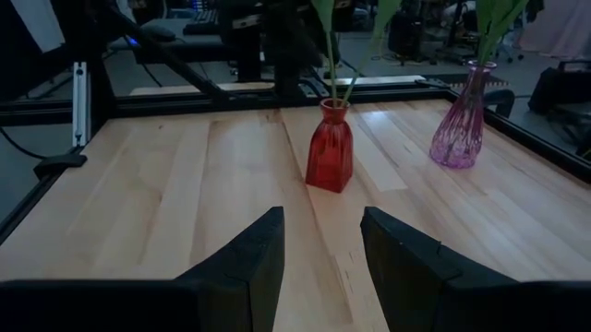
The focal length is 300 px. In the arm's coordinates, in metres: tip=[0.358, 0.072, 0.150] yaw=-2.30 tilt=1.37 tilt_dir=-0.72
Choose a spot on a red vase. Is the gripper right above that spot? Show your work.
Red vase: pixel (330, 148)
Where the gripper would land: below the image
Gap right in the image ≈ 0.026 m
Gap up in the image ≈ 0.246 m
Image right, in the arm's axes = (cos(yaw), sin(yaw)) = (cos(-2.30), sin(-2.30)) = (-0.666, -0.746)
Image up, in the arm's axes = (-sin(yaw), cos(yaw)) = (0.746, -0.666)
Move = gap right × image right + gap up × image up = 0.026 × (-0.666, -0.746) + 0.246 × (0.746, -0.666) = (0.166, -0.183) m
Target = tip + move = (0.358, 0.072) + (0.166, -0.183) = (0.524, -0.111) m
Length of the move = √(0.166² + (-0.183)²) = 0.247 m
Lined up (within 0.02 m)? 0.247 ≥ 0.02, so no
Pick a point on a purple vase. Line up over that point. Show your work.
Purple vase: pixel (459, 129)
Where the gripper would land: below the image
Gap right in the image ≈ 0.213 m
Gap up in the image ≈ 0.305 m
Image right, in the arm's axes = (cos(yaw), sin(yaw)) = (cos(-2.30), sin(-2.30)) = (-0.666, -0.746)
Image up, in the arm's axes = (-sin(yaw), cos(yaw)) = (0.746, -0.666)
Move = gap right × image right + gap up × image up = 0.213 × (-0.666, -0.746) + 0.305 × (0.746, -0.666) = (0.086, -0.362) m
Target = tip + move = (0.358, 0.072) + (0.086, -0.362) = (0.444, -0.290) m
Length of the move = √(0.086² + (-0.362)²) = 0.372 m
Lined up before the move (within 0.02 m)? 0.372 ≥ 0.02, so no
